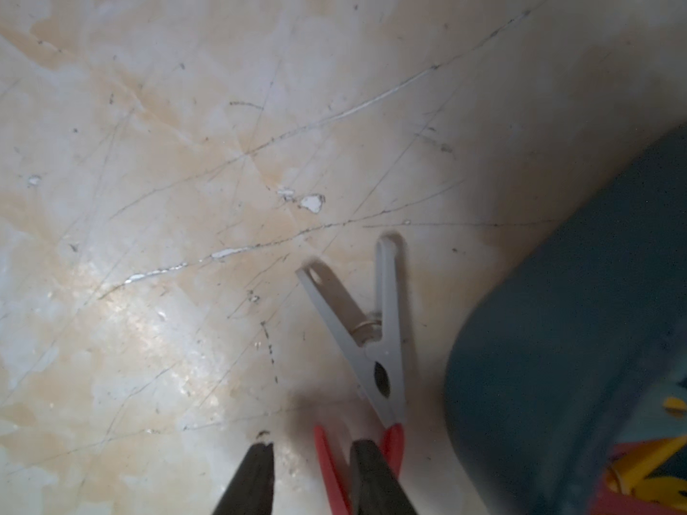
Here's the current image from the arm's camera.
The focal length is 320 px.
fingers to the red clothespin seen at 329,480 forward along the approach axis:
6 mm.
